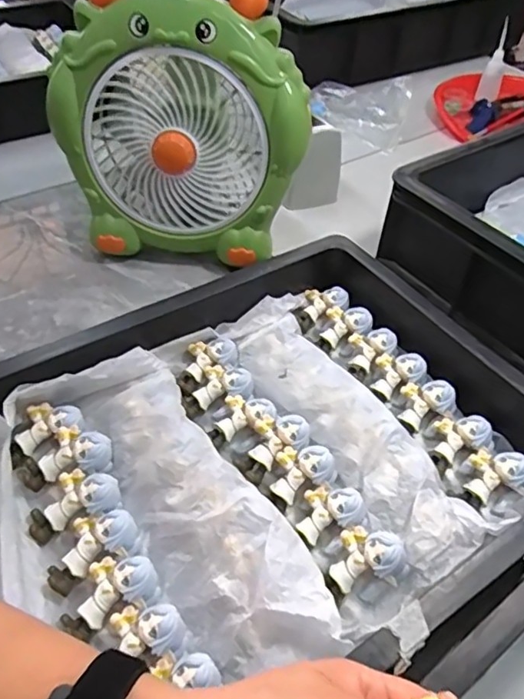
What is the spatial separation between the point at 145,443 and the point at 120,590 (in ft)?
0.349

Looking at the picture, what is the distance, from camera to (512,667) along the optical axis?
0.362 meters

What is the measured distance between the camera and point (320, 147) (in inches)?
27.50

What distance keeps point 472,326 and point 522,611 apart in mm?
324

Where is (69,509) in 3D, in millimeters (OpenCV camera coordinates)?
(-134, 111, 384)

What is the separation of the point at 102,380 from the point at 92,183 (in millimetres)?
251

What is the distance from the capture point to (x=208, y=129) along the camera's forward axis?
0.547 meters

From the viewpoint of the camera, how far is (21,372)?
1.357 ft

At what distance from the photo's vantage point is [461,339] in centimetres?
44.8

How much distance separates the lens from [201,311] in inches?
18.84

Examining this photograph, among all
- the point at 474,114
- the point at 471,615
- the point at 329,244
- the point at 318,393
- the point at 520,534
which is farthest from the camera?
the point at 474,114

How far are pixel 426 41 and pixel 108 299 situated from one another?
2.576 ft

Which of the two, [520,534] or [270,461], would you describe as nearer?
[520,534]

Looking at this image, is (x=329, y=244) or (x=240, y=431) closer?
(x=240, y=431)

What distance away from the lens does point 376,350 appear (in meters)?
0.487

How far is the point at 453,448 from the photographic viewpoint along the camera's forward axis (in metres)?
0.431

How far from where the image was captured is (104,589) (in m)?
0.341

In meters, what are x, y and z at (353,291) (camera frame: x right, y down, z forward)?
(0.086, -0.054, 0.525)

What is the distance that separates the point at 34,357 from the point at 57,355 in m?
0.016

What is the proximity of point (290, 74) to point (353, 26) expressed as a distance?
499 millimetres

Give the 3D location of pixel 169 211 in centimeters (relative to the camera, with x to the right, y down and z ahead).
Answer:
(-10.1, -14.9, 60.4)

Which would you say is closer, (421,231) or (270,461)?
(270,461)

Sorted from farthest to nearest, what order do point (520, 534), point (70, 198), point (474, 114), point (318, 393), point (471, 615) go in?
point (474, 114), point (70, 198), point (318, 393), point (520, 534), point (471, 615)
